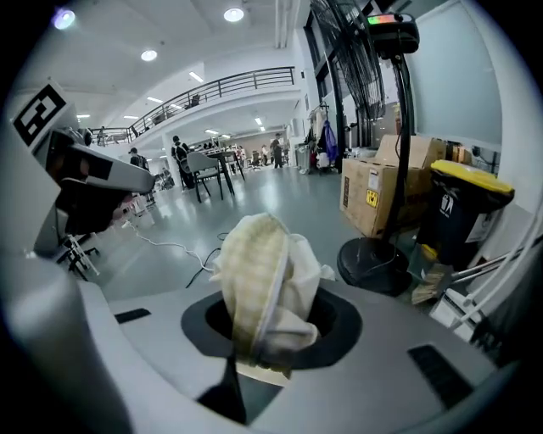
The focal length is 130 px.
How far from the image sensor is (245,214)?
137.1 cm

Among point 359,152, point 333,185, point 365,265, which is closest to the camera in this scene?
point 365,265

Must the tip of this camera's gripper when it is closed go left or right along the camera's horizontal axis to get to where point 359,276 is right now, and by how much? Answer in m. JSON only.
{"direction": "right", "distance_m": 0.402}

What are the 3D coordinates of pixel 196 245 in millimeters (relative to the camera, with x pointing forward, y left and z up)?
(945, 633, -270)

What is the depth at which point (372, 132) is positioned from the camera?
1.445 metres

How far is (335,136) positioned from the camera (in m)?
2.328

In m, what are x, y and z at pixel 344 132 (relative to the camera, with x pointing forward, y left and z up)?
(2.139, -1.425, 1.601)

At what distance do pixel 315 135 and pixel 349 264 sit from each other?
3397 millimetres

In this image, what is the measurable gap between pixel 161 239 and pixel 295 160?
438.8cm

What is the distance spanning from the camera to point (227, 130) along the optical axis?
214.25 inches

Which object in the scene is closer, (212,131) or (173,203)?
(173,203)

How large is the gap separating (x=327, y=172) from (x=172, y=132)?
20.375 feet

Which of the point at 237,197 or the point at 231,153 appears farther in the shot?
the point at 231,153

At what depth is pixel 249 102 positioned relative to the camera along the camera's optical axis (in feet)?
11.802

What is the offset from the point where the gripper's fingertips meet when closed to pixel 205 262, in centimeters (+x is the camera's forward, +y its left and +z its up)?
(66.2, 44.6, -28.1)

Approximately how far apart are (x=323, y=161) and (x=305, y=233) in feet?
6.981

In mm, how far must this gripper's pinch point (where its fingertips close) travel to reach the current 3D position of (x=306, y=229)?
904

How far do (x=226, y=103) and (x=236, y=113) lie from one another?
60.8 cm

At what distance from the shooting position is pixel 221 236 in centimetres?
103.1

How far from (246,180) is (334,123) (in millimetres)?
2423

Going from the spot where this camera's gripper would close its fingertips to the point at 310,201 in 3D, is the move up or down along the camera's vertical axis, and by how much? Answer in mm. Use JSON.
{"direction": "up", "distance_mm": 181}

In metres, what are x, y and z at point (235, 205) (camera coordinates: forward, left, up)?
(1.654, 0.504, 0.092)

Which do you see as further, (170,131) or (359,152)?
(170,131)

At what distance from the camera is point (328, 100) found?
229.6cm

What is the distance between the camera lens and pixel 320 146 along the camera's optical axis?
2420 mm

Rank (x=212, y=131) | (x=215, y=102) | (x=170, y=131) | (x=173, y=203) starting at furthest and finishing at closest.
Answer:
1. (x=212, y=131)
2. (x=170, y=131)
3. (x=215, y=102)
4. (x=173, y=203)

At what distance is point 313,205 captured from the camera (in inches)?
52.80
